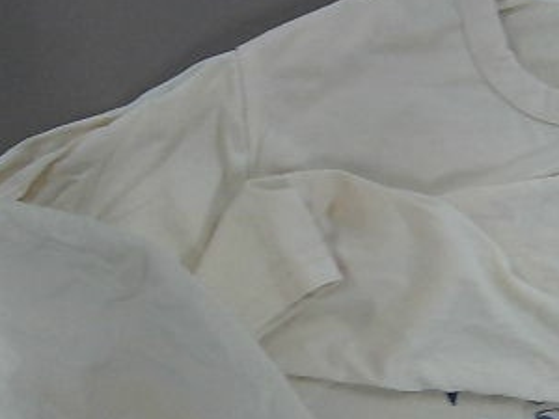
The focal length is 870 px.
From the lens, the point at (362,220) is about 43.3cm away.
Weighing the point at (32,269) against the point at (433,123) for camera distance, the nearer is the point at (32,269).
The point at (237,218) is at a depth of 43.3cm.
Looking through the camera, the point at (209,265) is about 43.1cm away.
The distance from the camera to the point at (211,129) comes out to 43.4cm.
The point at (409,82) has a depth from the camera of 43.6cm.
